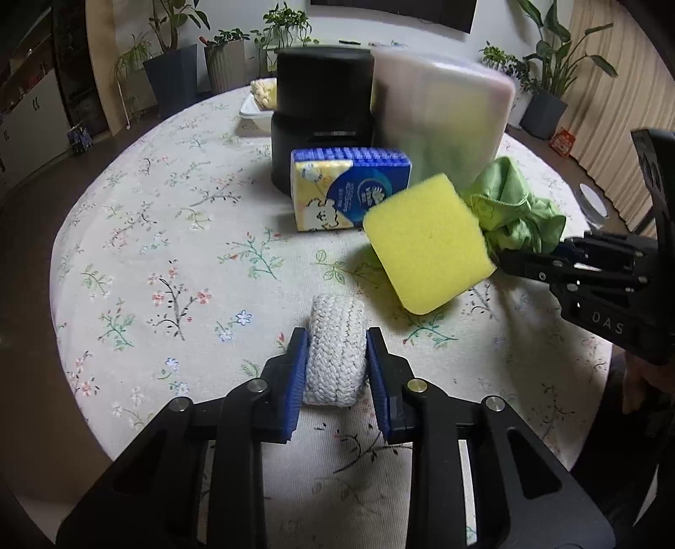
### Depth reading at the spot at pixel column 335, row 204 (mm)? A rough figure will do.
161 millimetres

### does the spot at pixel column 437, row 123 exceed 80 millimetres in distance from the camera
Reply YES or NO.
YES

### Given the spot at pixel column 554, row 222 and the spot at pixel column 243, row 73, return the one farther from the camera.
The spot at pixel column 243, row 73

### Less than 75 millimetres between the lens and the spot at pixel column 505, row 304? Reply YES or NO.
NO

